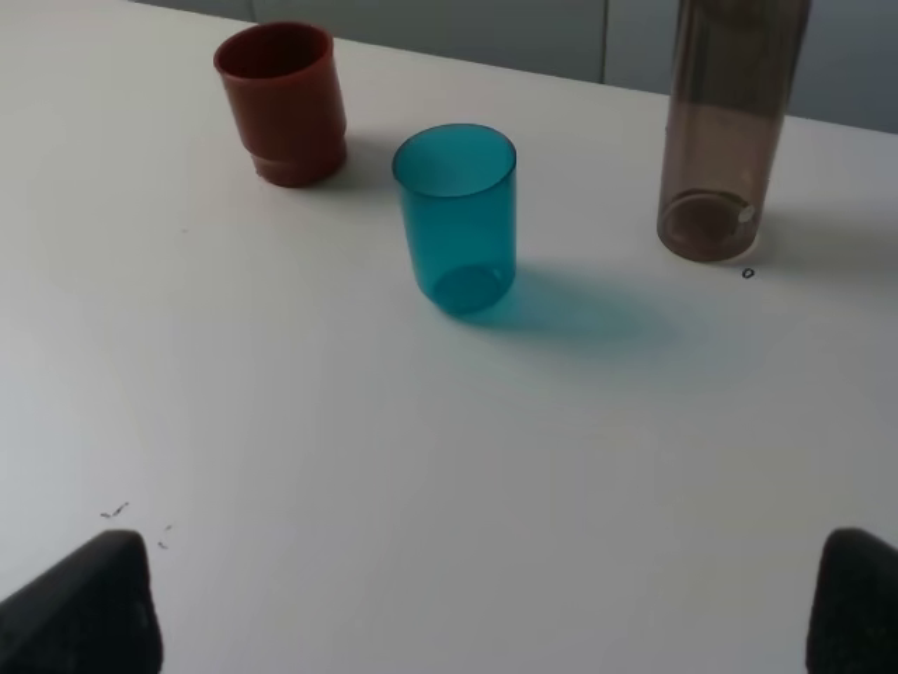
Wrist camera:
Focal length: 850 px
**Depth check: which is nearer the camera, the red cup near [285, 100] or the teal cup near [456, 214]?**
the teal cup

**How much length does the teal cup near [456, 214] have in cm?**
9 centimeters

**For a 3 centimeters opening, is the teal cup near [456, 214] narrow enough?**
no

